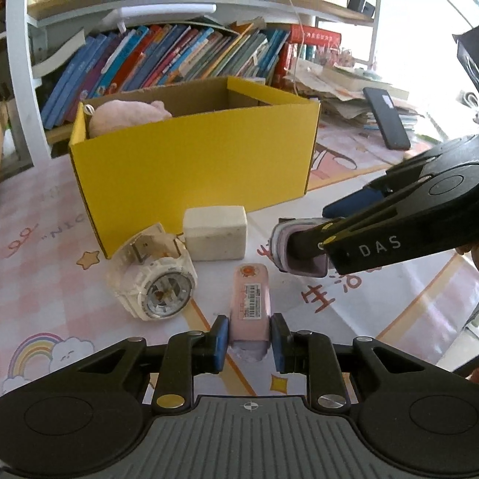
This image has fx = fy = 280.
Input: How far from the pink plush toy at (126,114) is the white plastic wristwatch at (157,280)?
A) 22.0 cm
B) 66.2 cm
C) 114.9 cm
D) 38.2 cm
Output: A) 22.0 cm
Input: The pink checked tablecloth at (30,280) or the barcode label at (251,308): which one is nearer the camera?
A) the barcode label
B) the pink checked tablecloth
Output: A) the barcode label
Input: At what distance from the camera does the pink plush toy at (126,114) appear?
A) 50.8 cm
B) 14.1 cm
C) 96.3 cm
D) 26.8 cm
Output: D) 26.8 cm
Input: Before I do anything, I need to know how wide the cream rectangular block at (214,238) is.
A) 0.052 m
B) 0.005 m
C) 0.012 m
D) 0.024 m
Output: A) 0.052 m
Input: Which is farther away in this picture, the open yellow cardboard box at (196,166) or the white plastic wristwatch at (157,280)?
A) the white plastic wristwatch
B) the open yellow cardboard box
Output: B) the open yellow cardboard box
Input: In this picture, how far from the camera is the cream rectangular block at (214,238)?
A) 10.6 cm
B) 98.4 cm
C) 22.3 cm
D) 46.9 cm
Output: C) 22.3 cm
